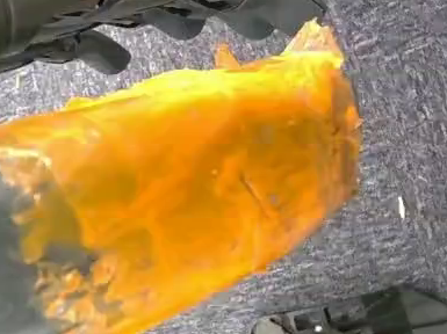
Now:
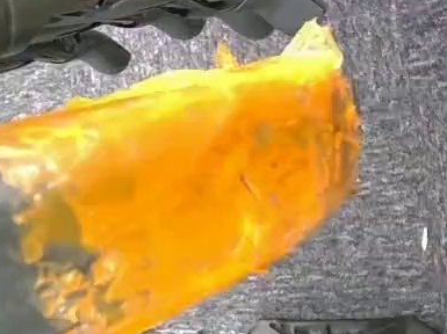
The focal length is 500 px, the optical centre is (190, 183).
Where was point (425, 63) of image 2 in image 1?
[369, 41]
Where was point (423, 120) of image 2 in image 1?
[377, 94]
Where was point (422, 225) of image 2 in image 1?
[396, 195]
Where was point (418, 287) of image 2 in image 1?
[404, 255]
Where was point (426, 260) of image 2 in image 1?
[407, 227]
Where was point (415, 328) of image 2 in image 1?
[409, 296]
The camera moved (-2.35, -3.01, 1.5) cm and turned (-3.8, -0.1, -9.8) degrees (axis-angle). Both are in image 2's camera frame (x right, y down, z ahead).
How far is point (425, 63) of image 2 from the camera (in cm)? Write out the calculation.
In image 1: (369, 41)
Lens distortion: small
Without the rotation = (369, 41) rotated by (3.8, 0.1, 9.8) degrees = (398, 38)
Shift in x = 398 - 425 = -27 px
Pixels from centre = 398 - 190 = 208 px
Depth = (focal length * move right - pixels from centre * move ahead) / shift = (500 * (-2.35) - 208 * 1.5) / (-27) = (-1175 - 312) / (-27) = -1487 / (-27) = 55.1 cm
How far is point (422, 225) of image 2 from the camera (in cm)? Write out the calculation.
In image 1: (396, 195)
Lens distortion: small
Without the rotation = (396, 195) rotated by (3.8, 0.1, 9.8) degrees = (394, 197)
Shift in x = 394 - 422 = -28 px
Pixels from centre = 394 - 190 = 204 px
Depth = (focal length * move right - pixels from centre * move ahead) / shift = (500 * (-2.35) - 204 * 1.5) / (-28) = (-1175 - 306) / (-28) = -1481 / (-28) = 52.9 cm
